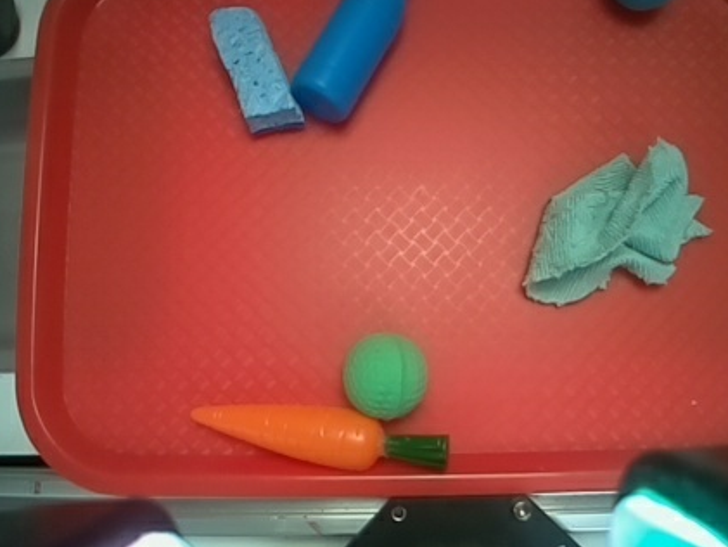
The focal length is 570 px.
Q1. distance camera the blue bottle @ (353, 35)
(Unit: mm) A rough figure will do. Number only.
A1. 299

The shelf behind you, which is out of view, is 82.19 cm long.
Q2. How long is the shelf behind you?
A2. The shelf behind me is 82.19 cm long.

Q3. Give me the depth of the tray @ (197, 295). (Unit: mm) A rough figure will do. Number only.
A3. 301

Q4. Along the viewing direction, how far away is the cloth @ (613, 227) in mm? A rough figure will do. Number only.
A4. 277

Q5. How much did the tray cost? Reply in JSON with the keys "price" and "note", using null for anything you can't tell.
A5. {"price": null, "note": "I can't tell what the tray cost from a photo."}

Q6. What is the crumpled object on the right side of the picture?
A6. A teal cloth

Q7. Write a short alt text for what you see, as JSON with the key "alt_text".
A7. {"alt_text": "A red tray seen from above, holding several small objects in blue, green and orange"}

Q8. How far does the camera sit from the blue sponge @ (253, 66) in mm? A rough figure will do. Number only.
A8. 308

